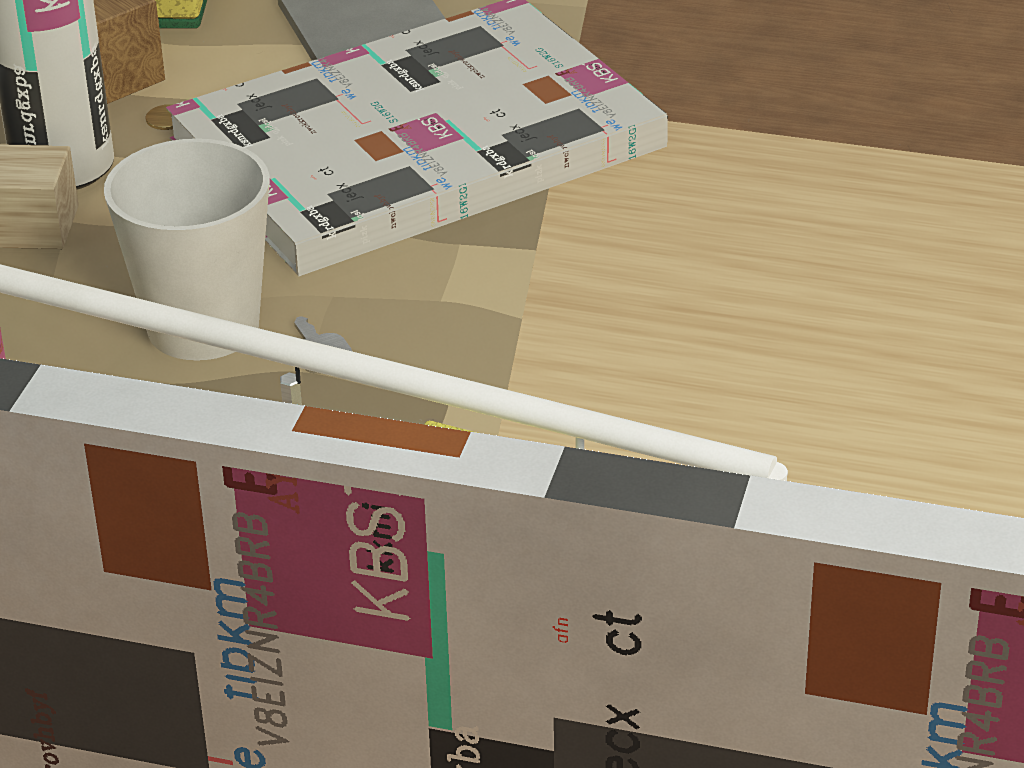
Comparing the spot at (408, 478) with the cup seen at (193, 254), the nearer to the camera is the spot at (408, 478).
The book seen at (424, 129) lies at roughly 1.33 metres from the camera.
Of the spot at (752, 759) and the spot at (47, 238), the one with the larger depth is the spot at (47, 238).
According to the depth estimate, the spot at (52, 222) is 1.27 metres from the camera.
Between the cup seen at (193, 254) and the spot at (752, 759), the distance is 0.56 metres.
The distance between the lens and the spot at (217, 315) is 1.19 metres.
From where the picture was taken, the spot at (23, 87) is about 1.28 metres away.
